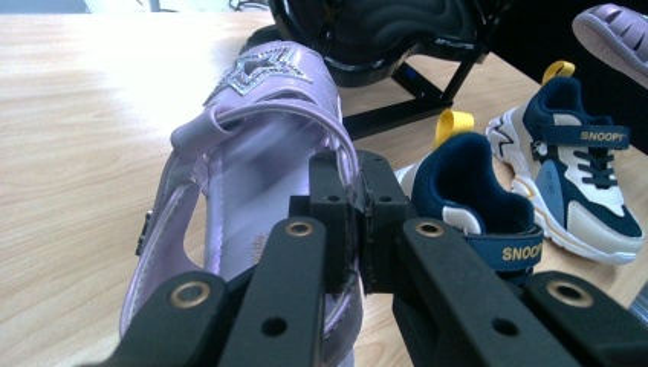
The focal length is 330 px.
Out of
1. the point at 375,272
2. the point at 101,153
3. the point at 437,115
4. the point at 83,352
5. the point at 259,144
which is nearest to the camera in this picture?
the point at 375,272

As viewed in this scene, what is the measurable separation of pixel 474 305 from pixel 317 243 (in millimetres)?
32

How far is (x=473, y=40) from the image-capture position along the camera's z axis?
0.359 metres

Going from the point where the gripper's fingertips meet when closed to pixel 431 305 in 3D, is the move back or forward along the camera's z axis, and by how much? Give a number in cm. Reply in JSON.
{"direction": "back", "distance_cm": 4.5}

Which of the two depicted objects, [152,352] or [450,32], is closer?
[152,352]

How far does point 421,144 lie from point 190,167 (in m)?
0.334

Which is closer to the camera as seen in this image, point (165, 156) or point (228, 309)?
point (228, 309)

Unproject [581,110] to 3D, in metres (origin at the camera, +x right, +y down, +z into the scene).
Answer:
(0.297, -0.084, 0.379)

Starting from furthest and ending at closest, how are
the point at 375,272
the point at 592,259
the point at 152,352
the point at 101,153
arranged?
1. the point at 592,259
2. the point at 101,153
3. the point at 375,272
4. the point at 152,352

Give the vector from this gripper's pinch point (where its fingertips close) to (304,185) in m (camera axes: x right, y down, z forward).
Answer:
(-0.012, 0.005, 0.018)

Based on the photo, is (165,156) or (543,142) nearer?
(165,156)

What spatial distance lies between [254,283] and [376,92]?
1.411 feet

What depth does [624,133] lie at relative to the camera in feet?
1.067

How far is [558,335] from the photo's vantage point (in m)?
0.054

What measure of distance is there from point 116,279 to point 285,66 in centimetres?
18.4

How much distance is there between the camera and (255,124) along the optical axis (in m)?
0.117

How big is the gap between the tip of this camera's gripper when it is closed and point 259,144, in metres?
0.034

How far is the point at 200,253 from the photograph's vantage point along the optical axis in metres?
0.247

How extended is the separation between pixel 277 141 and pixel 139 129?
0.246m

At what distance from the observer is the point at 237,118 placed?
10.4 centimetres

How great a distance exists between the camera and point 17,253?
21.6cm

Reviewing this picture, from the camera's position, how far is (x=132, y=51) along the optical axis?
1.267ft

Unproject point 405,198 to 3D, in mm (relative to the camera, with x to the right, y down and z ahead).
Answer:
(22, 4, 87)

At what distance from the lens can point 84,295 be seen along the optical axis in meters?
0.209

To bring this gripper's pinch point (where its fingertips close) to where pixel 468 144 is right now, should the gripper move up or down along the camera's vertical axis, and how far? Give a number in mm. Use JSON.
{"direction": "up", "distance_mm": 24}

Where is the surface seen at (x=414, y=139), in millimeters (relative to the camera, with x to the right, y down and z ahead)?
(111, -53, 404)

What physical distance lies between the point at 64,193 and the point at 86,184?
0.015 m
